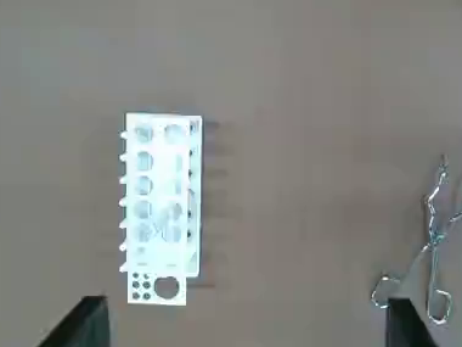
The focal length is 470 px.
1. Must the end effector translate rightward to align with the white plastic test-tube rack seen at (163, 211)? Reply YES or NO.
NO
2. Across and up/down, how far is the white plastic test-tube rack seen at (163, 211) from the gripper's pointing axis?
12.8 cm left; 6.7 cm down
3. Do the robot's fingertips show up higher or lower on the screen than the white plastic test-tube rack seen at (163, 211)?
Lower
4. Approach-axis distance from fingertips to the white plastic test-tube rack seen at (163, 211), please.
Around 38.1 cm
